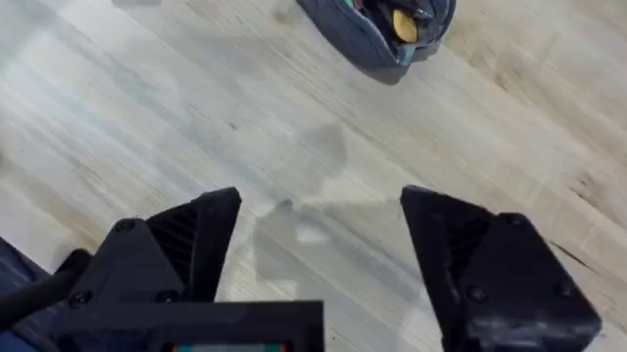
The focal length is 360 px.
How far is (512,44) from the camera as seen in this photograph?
39.6 centimetres

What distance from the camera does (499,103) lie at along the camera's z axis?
39.2cm

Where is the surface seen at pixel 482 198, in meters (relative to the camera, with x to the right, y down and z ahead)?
(0.178, 0.031, 0.387)

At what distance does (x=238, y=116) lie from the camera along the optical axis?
0.39 metres

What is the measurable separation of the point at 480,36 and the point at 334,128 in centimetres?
19.2

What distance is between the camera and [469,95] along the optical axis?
0.39 meters

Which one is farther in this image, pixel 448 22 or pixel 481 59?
pixel 481 59

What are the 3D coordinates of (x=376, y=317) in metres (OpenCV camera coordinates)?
(0.062, 0.156, 0.379)

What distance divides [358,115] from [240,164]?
0.451ft

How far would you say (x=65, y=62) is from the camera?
0.39 metres

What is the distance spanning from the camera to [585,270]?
38.6 centimetres

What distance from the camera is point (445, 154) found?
0.39 metres

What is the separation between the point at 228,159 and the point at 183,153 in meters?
0.05

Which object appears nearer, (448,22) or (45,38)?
(448,22)

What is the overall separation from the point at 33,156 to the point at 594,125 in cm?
60.7

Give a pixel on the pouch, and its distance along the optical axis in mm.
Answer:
(386,28), 359 mm

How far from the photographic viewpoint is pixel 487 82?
393 mm

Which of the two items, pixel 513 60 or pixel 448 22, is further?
pixel 513 60
